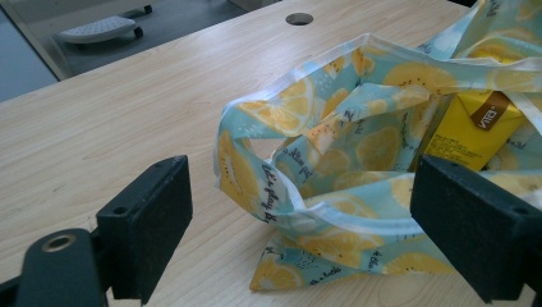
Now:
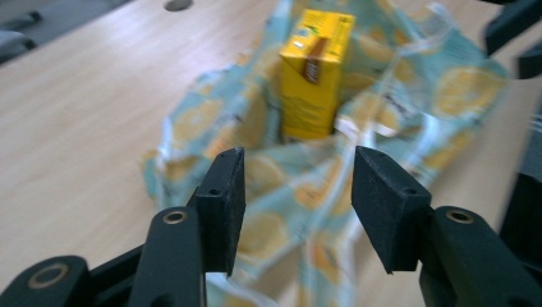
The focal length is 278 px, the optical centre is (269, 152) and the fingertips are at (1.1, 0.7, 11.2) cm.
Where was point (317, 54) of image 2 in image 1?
[504, 103]
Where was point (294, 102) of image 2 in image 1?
[446, 143]
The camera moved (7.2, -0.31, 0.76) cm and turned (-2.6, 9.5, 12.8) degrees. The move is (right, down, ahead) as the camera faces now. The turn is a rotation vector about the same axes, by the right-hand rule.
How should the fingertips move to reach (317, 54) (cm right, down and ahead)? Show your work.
Same point in image 1: (504, 103)
Lens distortion: small
With the camera's turn undone = (504, 103) rotated by (2.6, -9.5, -12.8) degrees = (421, 55)
Shift in x = 421 - 317 = 104 px
Pixels from centre = 421 - 269 = 152 px
Depth = (focal length * move right - pixels from centre * move ahead) / shift = (278 * 7.2 - 152 * 0.76) / 104 = (2001.6 - 115.52) / 104 = 1886.08 / 104 = 18.1 cm
Right of the camera = (x - centre x) * depth / focal length = (317 - 269) * 18.1 / 278 = 3.1 cm
Down from the camera = (y - centre y) * depth / focal length = (54 - 152) * 18.1 / 278 = -6.4 cm
From the fingertips = (right, down, depth) - fingertips = (3.1, -6.4, 18.1) - (1.1, 0.7, 11.2) = (2.0, -7.1, 6.9) cm
Between the fingers? no
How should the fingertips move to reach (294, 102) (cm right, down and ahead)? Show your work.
Same point in image 1: (446, 143)
Lens distortion: small
With the camera's turn undone = (446, 143) rotated by (2.6, -9.5, -12.8) degrees = (381, 101)
Shift in x = 381 - 294 = 87 px
Pixels from centre = 381 - 269 = 112 px
Depth = (focal length * move right - pixels from centre * move ahead) / shift = (278 * 7.2 - 112 * 0.76) / 87 = (2001.6 - 85.12) / 87 = 1916.48 / 87 = 22.0 cm
Right of the camera = (x - centre x) * depth / focal length = (294 - 269) * 22.0 / 278 = 2.0 cm
Down from the camera = (y - centre y) * depth / focal length = (102 - 152) * 22.0 / 278 = -4.0 cm
From the fingertips = (right, down, depth) - fingertips = (2.0, -4.0, 22.0) - (1.1, 0.7, 11.2) = (0.9, -4.7, 10.8) cm
Between the fingers? no
